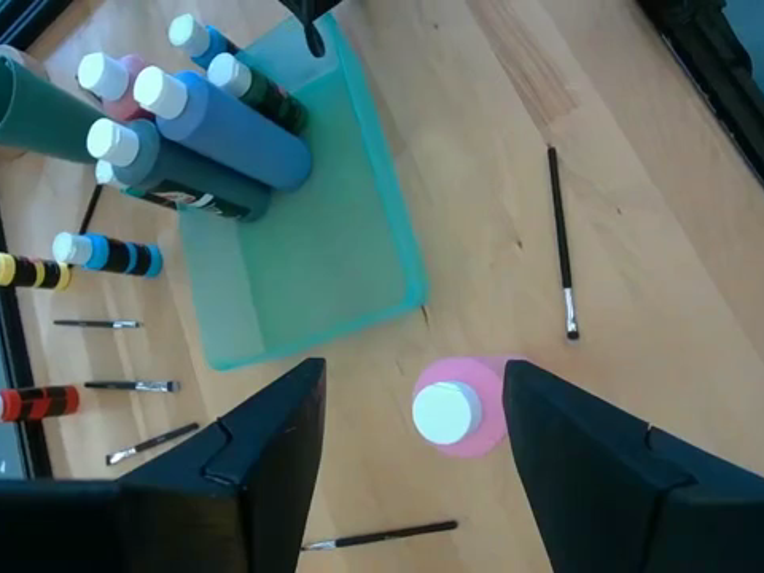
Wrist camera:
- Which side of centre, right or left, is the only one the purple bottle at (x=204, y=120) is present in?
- left
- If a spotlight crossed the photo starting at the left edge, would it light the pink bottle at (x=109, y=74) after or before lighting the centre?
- before
